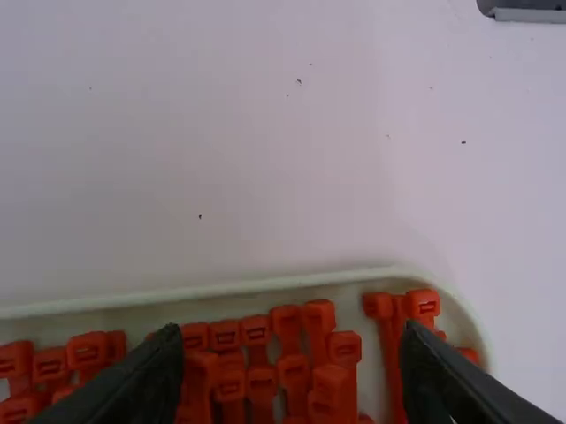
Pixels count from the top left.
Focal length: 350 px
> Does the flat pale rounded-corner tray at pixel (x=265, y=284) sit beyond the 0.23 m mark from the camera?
no
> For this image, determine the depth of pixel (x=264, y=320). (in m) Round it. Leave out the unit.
0.11
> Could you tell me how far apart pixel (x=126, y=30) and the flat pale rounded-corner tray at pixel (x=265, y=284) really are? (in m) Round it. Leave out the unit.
0.10
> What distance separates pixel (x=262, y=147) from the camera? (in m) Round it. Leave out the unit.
0.12
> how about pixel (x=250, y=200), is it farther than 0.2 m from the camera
no
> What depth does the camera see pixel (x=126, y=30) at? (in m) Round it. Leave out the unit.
0.12
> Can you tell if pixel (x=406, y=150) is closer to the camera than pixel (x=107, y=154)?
no
